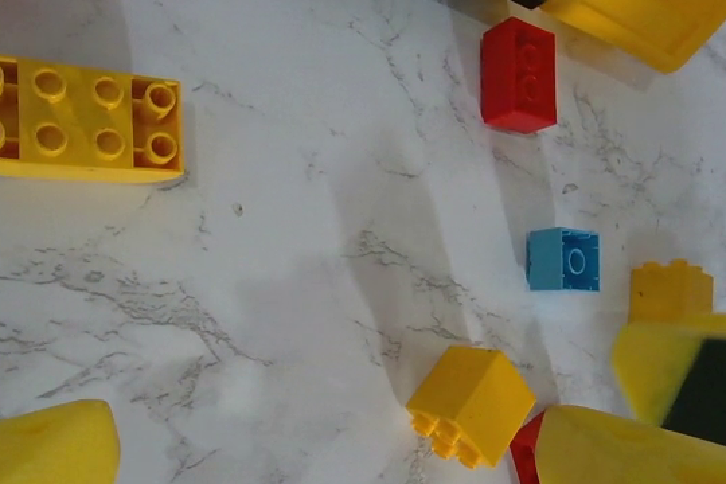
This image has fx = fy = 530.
Operator: Consider two claims. First: the blue brick located at column 563, row 260 is farther from the lens than the long yellow brick located at column 66, row 117. Second: the long yellow brick located at column 66, row 117 is farther from the lens than the blue brick located at column 563, row 260. Which one is wrong, the first claim or the second claim? Return JSON.
Robot: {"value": "the second claim"}
Operator: Which of the image's two halves, left or right, should you print if you want the red brick located at column 519, row 74 out of the print? Return JSON.
Robot: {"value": "left"}
Operator: A box must be placed so both the long yellow brick located at column 66, row 117 and the small yellow brick located at column 472, row 406 are to its left in the image. Which one should it sit just beside, the long yellow brick located at column 66, row 117 or the small yellow brick located at column 472, row 406? Return JSON.
Robot: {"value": "the small yellow brick"}
Operator: When rendering a z-buffer whose values increase with distance from the camera, which has the smaller value, the blue brick located at column 563, row 260 or the long yellow brick located at column 66, row 117? Return JSON.
Robot: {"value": "the long yellow brick"}
Operator: Suppose the picture is drawn on a screen starting at its bottom row. Which shows up first, the small yellow brick located at column 472, row 406 or the long yellow brick located at column 66, row 117? Return JSON.
Robot: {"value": "the small yellow brick"}
Operator: From the camera's angle, does the long yellow brick located at column 66, row 117 head right if it's pushed away from the red brick located at column 519, row 74? Return JSON.
Robot: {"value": "no"}
